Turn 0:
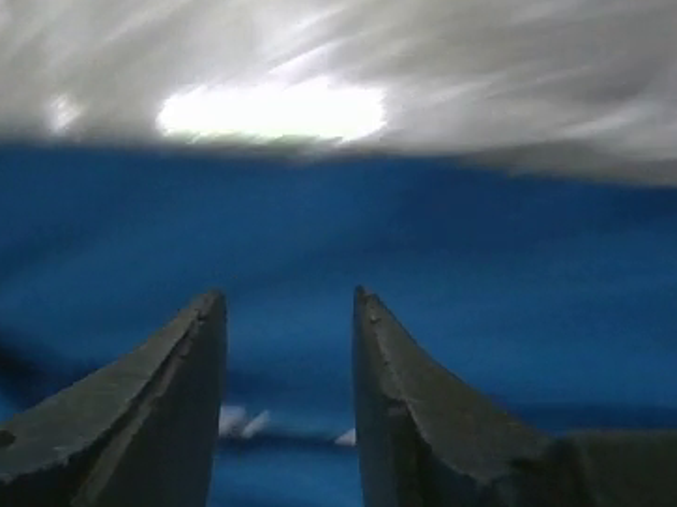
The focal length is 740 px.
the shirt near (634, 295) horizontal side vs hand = right
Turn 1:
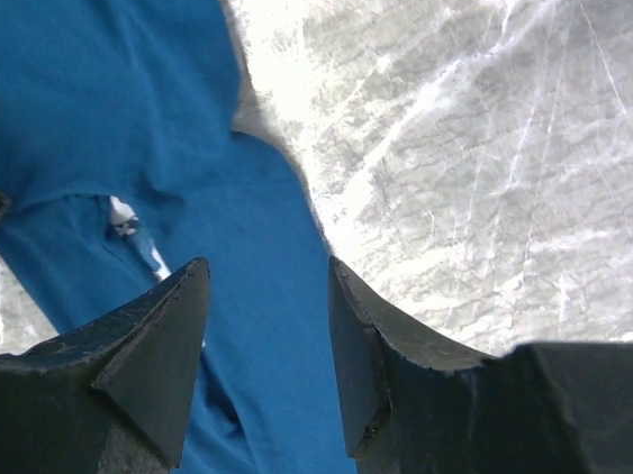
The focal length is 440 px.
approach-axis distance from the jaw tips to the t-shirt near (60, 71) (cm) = 14
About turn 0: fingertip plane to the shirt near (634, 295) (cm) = 3
